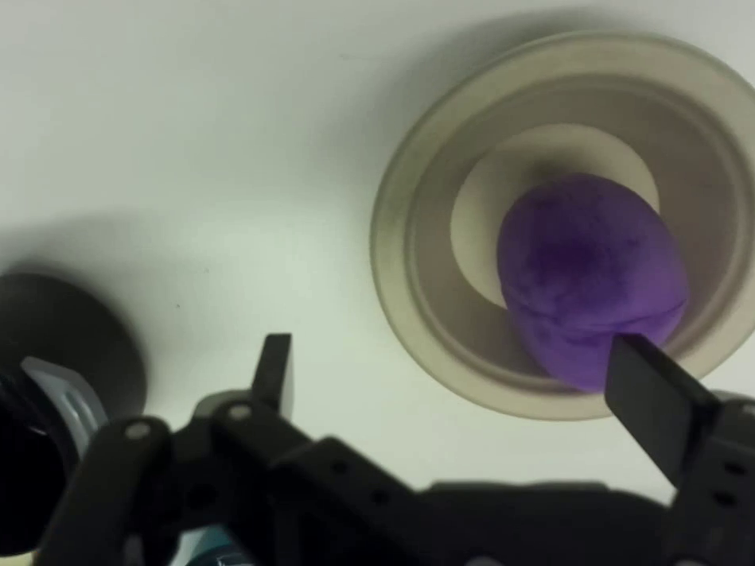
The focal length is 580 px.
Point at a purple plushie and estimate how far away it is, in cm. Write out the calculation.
Location: (593, 278)
Edges: (517, 328), (659, 217)
Apparent size = sqrt((659 - 517)**2 + (328 - 217)**2) = 180 px
Actual size ~ 6.2 cm
Depth = focal length * actual size / apparent size = 580 * 6.2 / 180 = 20.0 cm
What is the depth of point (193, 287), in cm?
29.8
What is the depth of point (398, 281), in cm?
24.3
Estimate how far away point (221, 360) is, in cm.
31.3
